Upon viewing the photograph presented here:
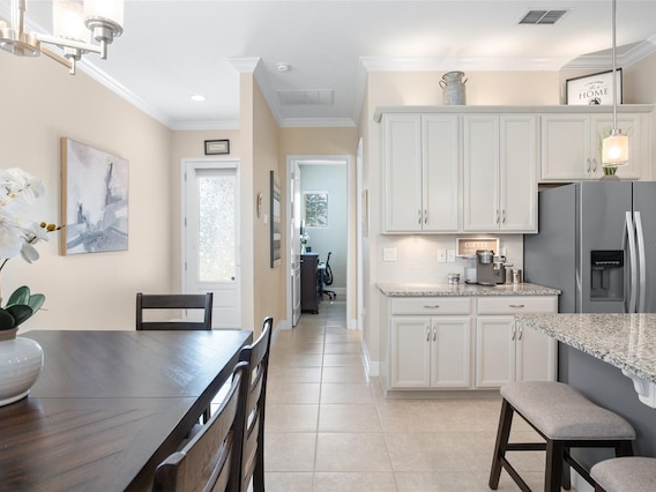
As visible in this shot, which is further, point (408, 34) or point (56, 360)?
point (408, 34)

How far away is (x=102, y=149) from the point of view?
3.59m

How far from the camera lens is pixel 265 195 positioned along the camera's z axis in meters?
4.01

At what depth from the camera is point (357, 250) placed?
4.92 meters

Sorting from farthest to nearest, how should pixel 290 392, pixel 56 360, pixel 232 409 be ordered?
pixel 290 392 > pixel 56 360 > pixel 232 409

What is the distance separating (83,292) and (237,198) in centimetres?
234

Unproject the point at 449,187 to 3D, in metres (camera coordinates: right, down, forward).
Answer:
(1.04, -0.50, 3.12)

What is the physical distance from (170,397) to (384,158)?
8.21 feet

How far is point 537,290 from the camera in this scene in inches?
113

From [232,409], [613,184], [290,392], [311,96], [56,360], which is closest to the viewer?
[232,409]

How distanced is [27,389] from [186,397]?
476 mm

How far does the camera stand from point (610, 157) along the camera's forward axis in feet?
7.48

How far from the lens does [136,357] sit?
5.00ft

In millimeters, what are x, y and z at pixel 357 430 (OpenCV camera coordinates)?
(198, 1238, 2460)

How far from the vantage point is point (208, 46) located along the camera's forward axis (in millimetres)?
3085

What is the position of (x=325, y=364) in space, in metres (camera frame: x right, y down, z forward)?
(-0.03, 1.20, 3.72)

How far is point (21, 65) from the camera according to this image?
2.60m

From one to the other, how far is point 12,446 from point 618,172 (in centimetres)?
402

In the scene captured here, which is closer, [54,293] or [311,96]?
[54,293]

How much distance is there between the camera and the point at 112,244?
3.73 metres

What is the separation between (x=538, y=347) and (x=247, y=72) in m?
3.43

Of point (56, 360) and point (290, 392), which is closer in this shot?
point (56, 360)

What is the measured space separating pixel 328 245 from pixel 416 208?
4936 millimetres
